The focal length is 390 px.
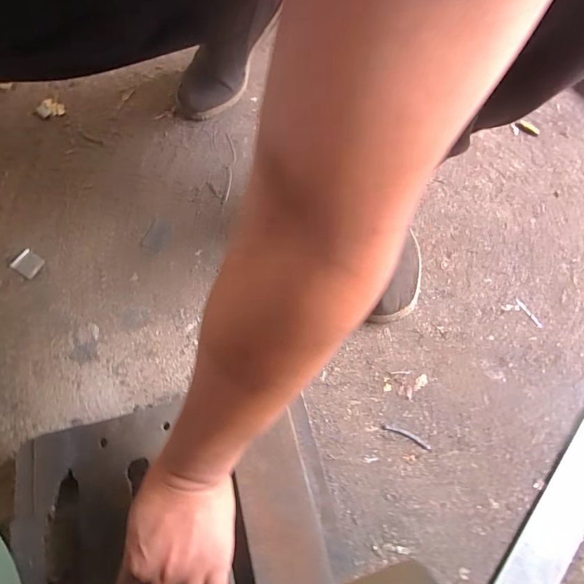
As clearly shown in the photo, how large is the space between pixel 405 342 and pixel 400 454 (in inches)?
5.31

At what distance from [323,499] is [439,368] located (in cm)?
22.2

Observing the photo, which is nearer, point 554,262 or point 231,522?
point 231,522

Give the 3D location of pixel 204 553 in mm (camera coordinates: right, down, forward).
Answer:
(-72, 211, 316)

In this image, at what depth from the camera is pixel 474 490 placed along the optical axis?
0.461 m

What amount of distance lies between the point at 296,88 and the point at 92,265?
0.496 metres

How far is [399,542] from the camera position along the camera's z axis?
437 millimetres

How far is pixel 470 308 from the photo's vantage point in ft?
1.773

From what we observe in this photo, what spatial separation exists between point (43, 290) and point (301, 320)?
489 millimetres

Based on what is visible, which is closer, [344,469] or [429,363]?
[344,469]

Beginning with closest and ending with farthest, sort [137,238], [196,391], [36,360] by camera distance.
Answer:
[196,391] → [36,360] → [137,238]

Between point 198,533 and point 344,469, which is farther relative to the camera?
point 344,469

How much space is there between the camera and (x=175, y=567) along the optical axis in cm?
30.5

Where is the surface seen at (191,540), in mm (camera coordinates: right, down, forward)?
(-82, 200, 313)

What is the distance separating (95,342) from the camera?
1.669ft

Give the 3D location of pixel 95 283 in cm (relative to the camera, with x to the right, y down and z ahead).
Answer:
(-27.9, -1.2, 54.0)

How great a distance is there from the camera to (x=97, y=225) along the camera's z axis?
0.577m

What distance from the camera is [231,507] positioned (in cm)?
35.0

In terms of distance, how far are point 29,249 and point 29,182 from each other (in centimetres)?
12.7

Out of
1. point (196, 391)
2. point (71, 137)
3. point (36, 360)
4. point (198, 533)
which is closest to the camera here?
point (196, 391)

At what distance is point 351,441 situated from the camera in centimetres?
47.4

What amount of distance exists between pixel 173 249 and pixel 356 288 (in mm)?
428

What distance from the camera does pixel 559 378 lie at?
51.2 cm
